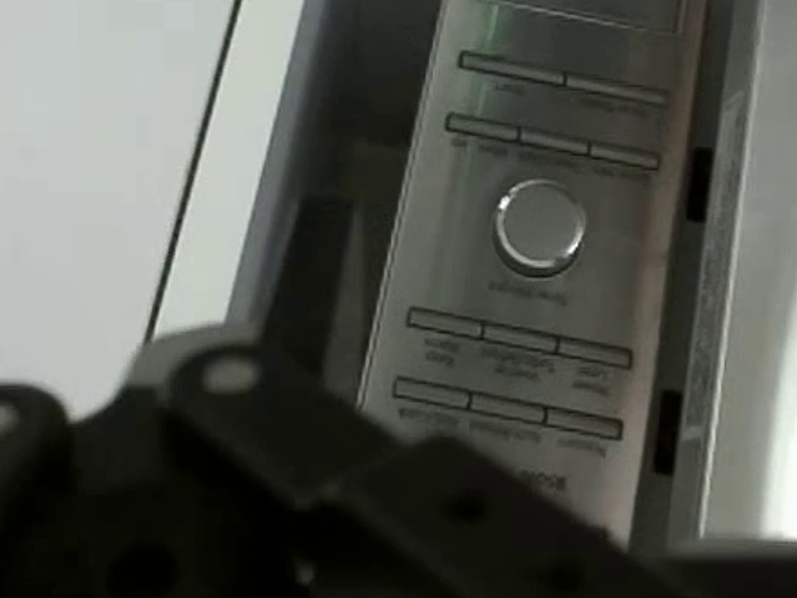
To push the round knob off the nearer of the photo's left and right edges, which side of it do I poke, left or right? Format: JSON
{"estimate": "left"}
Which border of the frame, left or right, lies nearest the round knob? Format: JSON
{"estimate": "right"}
